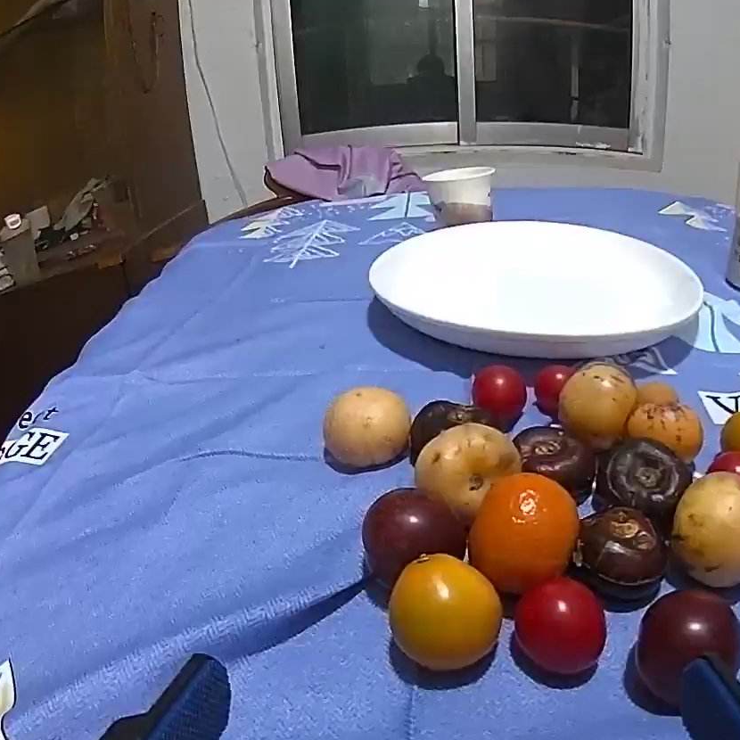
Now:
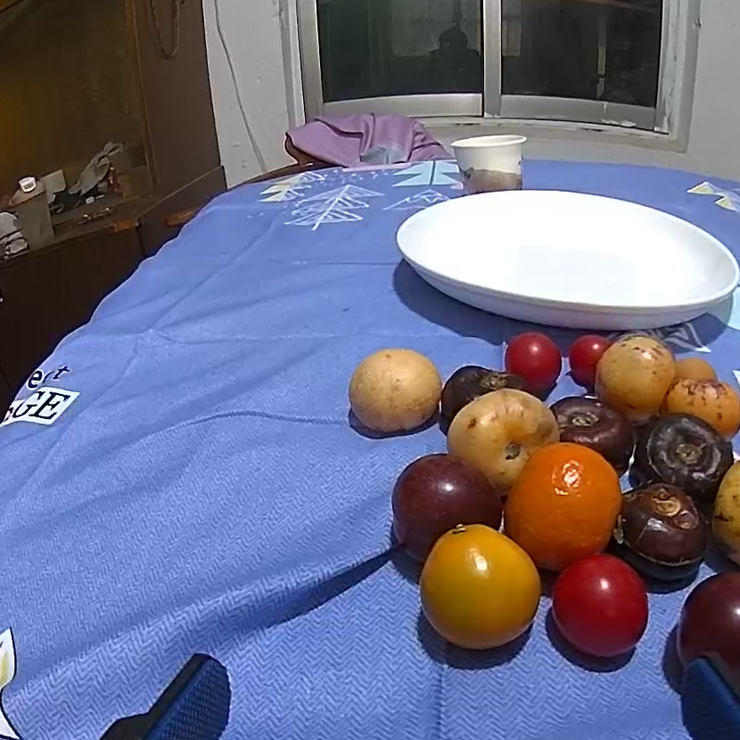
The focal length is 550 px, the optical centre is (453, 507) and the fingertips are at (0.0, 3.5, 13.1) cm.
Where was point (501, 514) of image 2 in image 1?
[465, 543]
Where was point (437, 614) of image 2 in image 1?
[405, 639]
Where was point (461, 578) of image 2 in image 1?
[425, 604]
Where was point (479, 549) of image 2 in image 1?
[441, 577]
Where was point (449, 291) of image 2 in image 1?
[420, 327]
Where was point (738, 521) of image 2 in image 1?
[695, 539]
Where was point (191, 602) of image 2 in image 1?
[178, 631]
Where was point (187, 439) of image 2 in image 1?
[173, 477]
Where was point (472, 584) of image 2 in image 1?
[436, 610]
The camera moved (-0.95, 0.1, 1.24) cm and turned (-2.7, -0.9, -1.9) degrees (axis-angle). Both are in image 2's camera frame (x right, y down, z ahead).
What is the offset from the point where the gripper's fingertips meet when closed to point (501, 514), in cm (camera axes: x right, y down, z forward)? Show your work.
In image 1: (465, 543)
Lens distortion: small
Without the rotation = (465, 543) rotated by (2.7, 0.9, 1.9) degrees = (473, 518)
Disparity in x = 473 - 501 = -28 px
Pixels from centre = 473 - 453 = 20 px
Depth = (focal length * move right - pixels from centre * move ahead) / disparity = (550 * (-0.95) - 20 * 1.24) / (-28) = (-522.5 - 24.8) / (-28) = -547.3 / (-28) = 19.5 cm
Right of the camera = (x - centre x) * depth / focal length = (501 - 453) * 19.5 / 550 = 1.7 cm
Down from the camera = (y - centre y) * depth / focal length = (514 - 507) * 19.5 / 550 = 0.2 cm
From the fingertips = (right, down, depth) - fingertips = (1.7, 0.2, 19.5) - (0.0, 3.5, 13.1) = (1.7, -3.3, 6.4) cm
Would the fingertips close on that exact spot? no
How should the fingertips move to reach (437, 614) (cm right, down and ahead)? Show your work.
In image 1: (405, 639)
Lens distortion: small
Without the rotation = (405, 639) rotated by (2.7, 0.9, 1.9) degrees = (410, 610)
Disparity in x = 410 - 437 = -27 px
Pixels from centre = 410 - 453 = -43 px
Depth = (focal length * move right - pixels from centre * move ahead) / disparity = (550 * (-0.95) - (-43) * 1.24) / (-27) = (-522.5 - (-53.32)) / (-27) = -469.18 / (-27) = 17.4 cm
Right of the camera = (x - centre x) * depth / focal length = (437 - 453) * 17.4 / 550 = -0.5 cm
Down from the camera = (y - centre y) * depth / focal length = (614 - 507) * 17.4 / 550 = 3.4 cm
From the fingertips = (right, down, depth) - fingertips = (-0.5, 3.4, 17.4) - (0.0, 3.5, 13.1) = (-0.5, -0.1, 4.3) cm
Would the fingertips close on that exact spot? no
